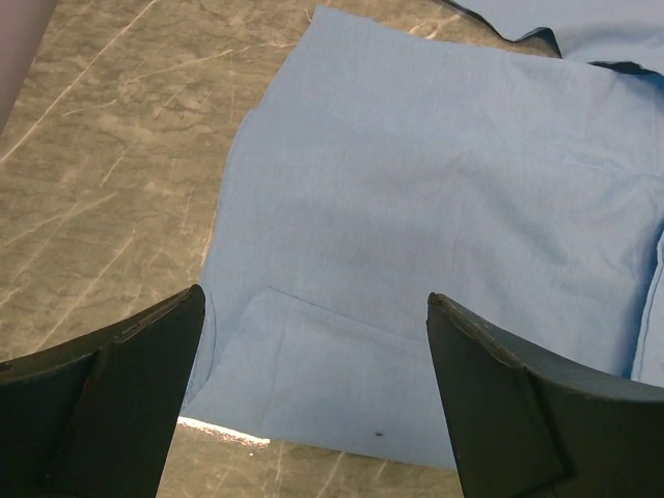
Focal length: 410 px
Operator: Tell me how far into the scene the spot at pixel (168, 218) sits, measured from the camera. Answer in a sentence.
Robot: It's about 323 millimetres away.
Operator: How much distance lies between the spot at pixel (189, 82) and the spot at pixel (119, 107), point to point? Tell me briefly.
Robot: Looks like 61 millimetres.
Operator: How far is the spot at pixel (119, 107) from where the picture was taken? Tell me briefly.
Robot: Maybe 337 millimetres.
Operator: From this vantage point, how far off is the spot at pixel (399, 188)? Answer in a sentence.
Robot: The spot at pixel (399, 188) sits about 333 millimetres away.
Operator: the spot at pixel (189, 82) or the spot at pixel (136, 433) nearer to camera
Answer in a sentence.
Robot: Pretty sure it's the spot at pixel (136, 433).
